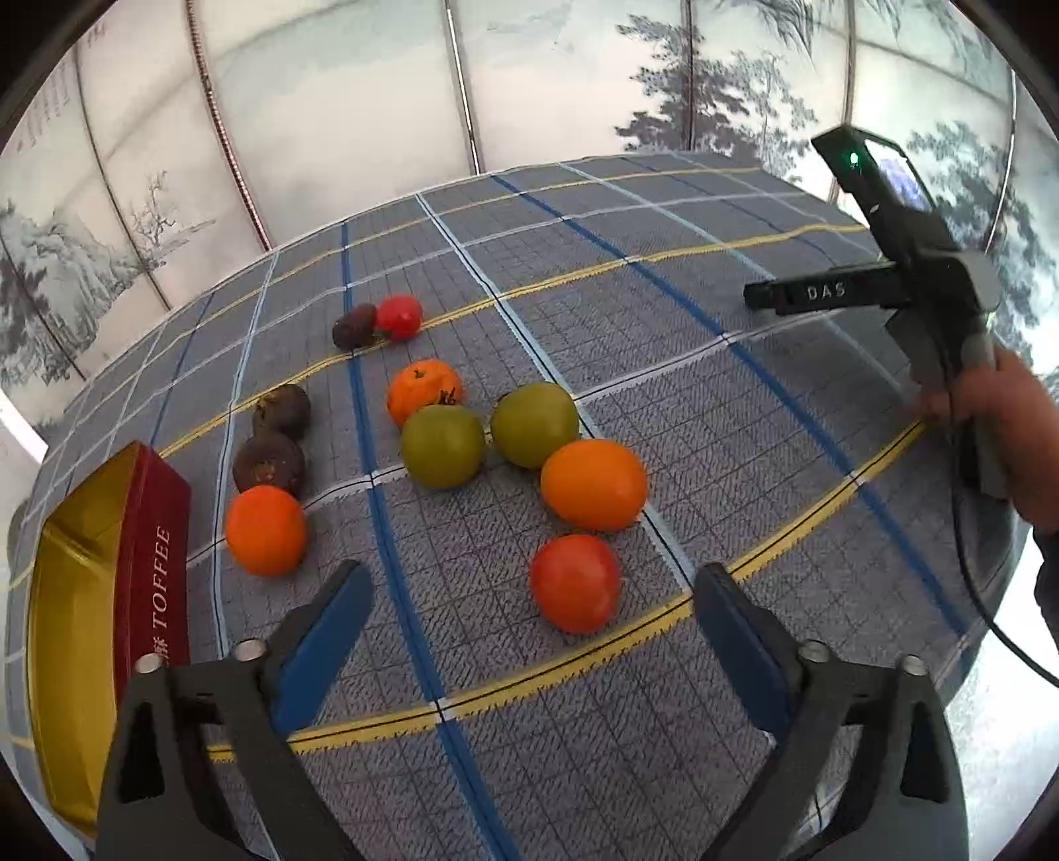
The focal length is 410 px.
In image terms, the vertical direction the green fruit at (535, 420) must move to reach the red fruit at (575, 575) is down.
Moving the brown fruit at (270, 458) over to the red fruit at (575, 575) requires a horizontal shift in the frame to the right.
To place the brown fruit at (270, 458) at the green fruit at (535, 420), the robot would have to move it horizontally to the right in the image.
